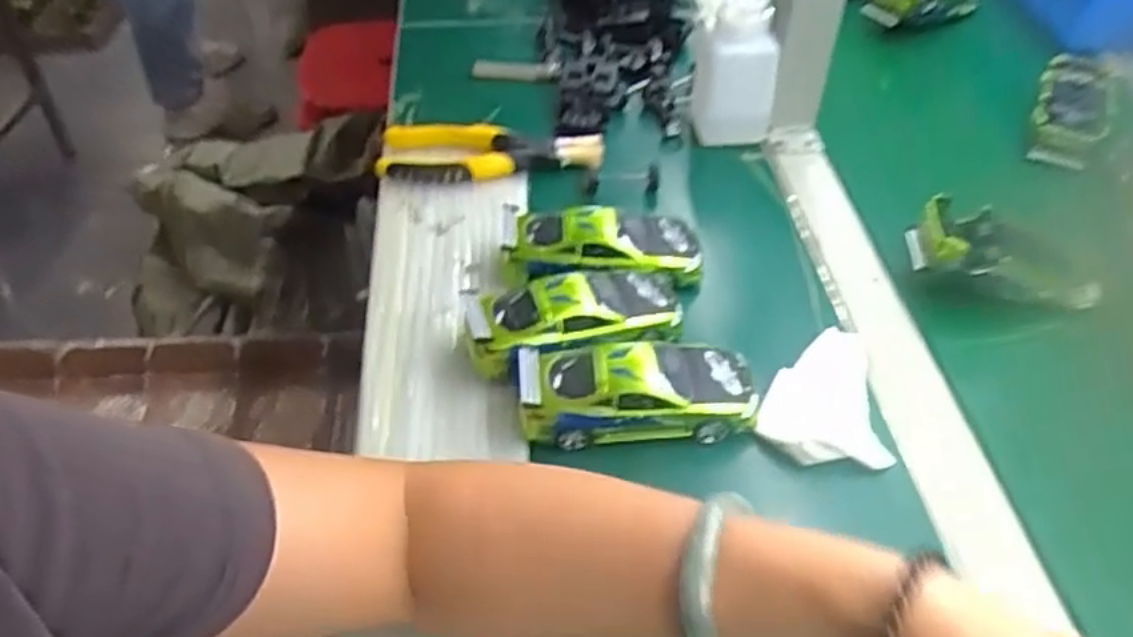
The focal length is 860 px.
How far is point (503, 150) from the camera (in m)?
0.659
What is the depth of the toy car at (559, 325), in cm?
51.9
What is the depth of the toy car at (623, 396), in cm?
48.1
